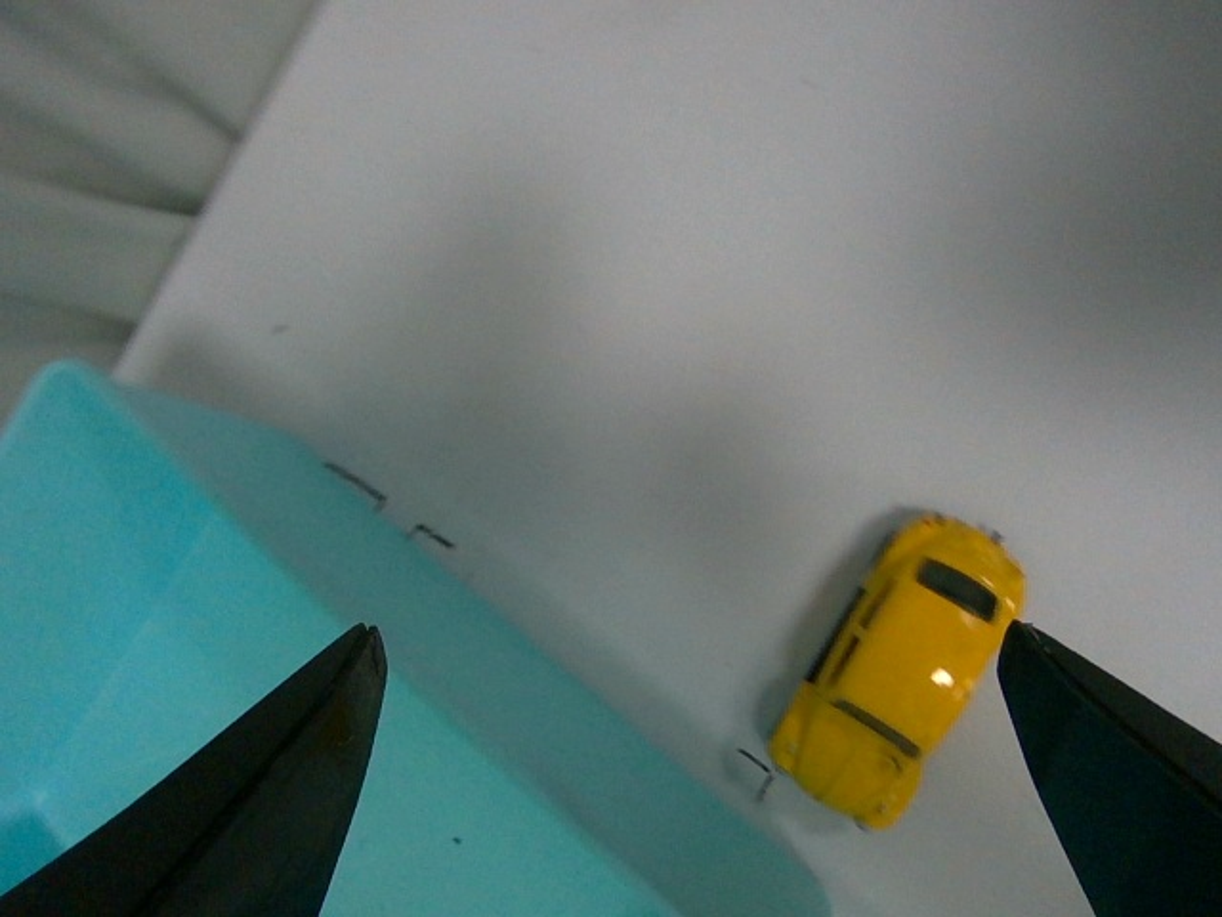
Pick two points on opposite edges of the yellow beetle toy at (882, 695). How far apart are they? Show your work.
Actual size ~ 9.9 cm
Endpoints: (820, 803), (979, 529)
Size in the image = sqrt((979 - 820)**2 + (803 - 529)**2) = 317 px
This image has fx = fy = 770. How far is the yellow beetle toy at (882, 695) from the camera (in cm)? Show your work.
Distance from the camera = focal length * actual size / size in the image = 770 * 9.9 / 317 = 24.0 cm
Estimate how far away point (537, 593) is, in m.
0.31
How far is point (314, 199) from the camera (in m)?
0.36
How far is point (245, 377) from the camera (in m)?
0.36
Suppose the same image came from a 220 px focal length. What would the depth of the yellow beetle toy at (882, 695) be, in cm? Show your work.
Distance from the camera = focal length * actual size / size in the image = 220 * 9.9 / 317 = 6.9 cm
